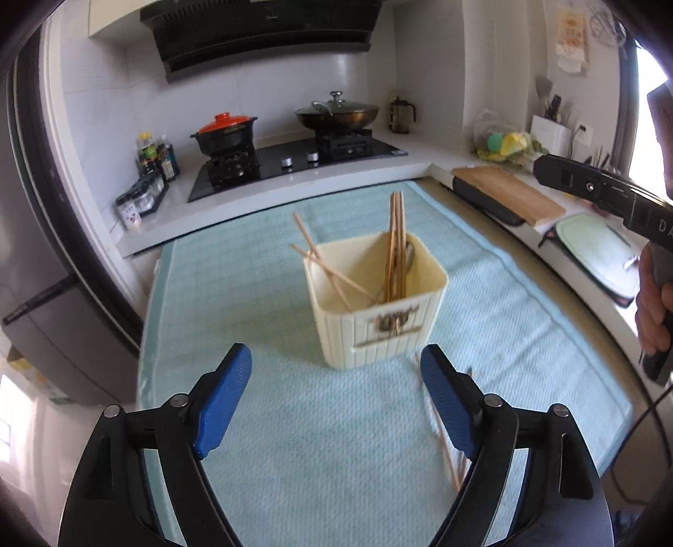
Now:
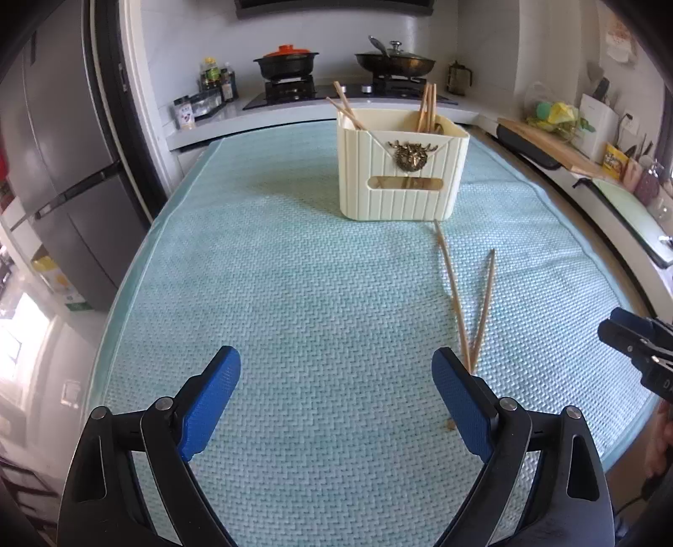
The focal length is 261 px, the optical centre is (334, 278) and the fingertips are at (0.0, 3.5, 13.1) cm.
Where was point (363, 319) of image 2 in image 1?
[373, 471]
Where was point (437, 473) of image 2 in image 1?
out of view
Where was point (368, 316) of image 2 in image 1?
[376, 468]
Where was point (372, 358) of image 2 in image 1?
[386, 500]
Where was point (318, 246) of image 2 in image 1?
[316, 409]
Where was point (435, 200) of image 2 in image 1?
[415, 338]
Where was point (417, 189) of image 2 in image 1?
[398, 337]
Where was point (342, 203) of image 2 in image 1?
[326, 354]
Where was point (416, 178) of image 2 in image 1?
[397, 331]
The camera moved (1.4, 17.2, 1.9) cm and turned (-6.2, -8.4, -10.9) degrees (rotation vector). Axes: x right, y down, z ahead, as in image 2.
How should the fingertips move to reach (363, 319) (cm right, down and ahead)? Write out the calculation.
Same point in image 1: (373, 471)
Lens distortion: too large to triangulate
Estimated depth ≈ 24.0 cm
Right of the camera = (x − centre x) × depth / focal length = (363 − 334) × 24.0 / 261 = 2.7 cm
Down from the camera = (y − centre y) × depth / focal length = (319 − 278) × 24.0 / 261 = 3.8 cm
From the fingertips = (right, down, depth) − fingertips = (2.7, 3.8, 24.0) − (0.0, 3.5, 13.1) = (2.7, 0.3, 10.9) cm
Between the fingers? no
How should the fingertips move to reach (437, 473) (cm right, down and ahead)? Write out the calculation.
Same point in image 1: out of view, so can't triangulate
Estimated depth ≈ 14.2 cm
Right of the camera ≈ 7.7 cm
Down from the camera ≈ 14.5 cm
From the fingertips = (right, down, depth) − fingertips = (7.7, 14.5, 14.2) − (0.0, 3.5, 13.1) = (7.7, 11.0, 1.1) cm
Between the fingers? no
